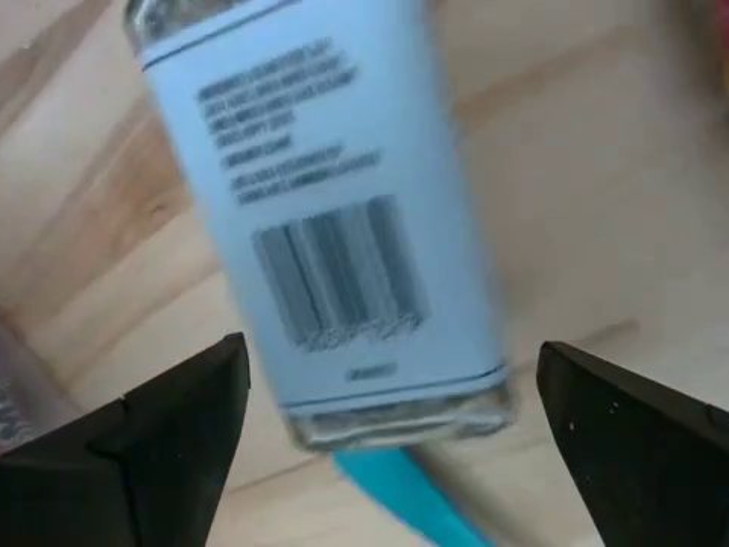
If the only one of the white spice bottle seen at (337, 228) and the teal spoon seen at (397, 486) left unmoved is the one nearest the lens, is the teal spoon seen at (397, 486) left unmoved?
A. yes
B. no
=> B.
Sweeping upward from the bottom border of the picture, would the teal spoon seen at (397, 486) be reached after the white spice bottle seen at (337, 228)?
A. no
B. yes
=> A.
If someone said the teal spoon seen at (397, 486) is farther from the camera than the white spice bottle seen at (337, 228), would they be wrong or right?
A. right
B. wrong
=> A.
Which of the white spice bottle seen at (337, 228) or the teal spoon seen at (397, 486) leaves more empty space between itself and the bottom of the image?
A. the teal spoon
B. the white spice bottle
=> B.
